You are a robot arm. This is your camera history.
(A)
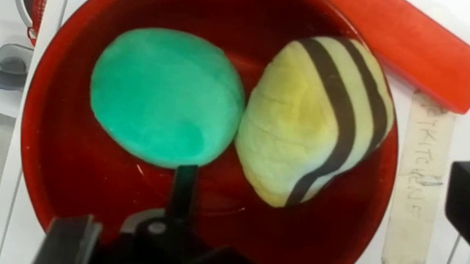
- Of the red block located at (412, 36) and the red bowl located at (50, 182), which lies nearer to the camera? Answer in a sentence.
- Pretty sure it's the red bowl.
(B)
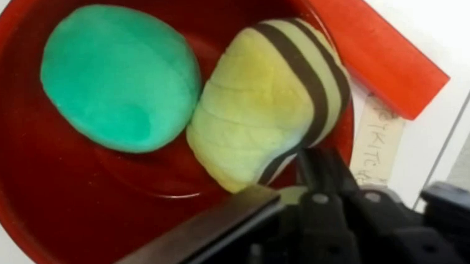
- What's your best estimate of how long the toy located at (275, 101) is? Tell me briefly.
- Maybe 7.5 centimetres.
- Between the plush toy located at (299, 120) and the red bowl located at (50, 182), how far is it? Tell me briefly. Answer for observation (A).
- Somewhere around 10.9 centimetres.
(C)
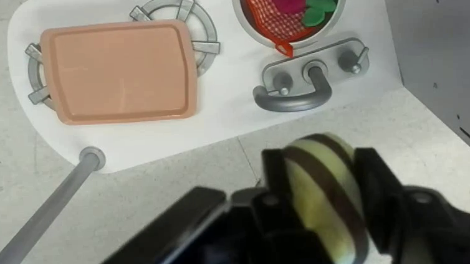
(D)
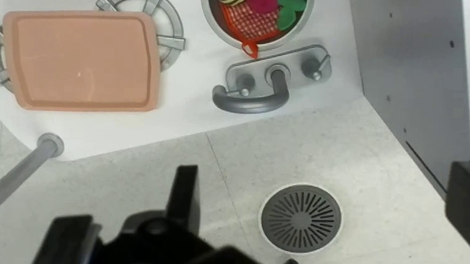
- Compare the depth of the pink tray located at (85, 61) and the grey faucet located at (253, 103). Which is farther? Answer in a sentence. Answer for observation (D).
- My answer is the pink tray.
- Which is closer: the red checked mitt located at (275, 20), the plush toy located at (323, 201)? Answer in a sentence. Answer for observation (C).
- That would be the plush toy.
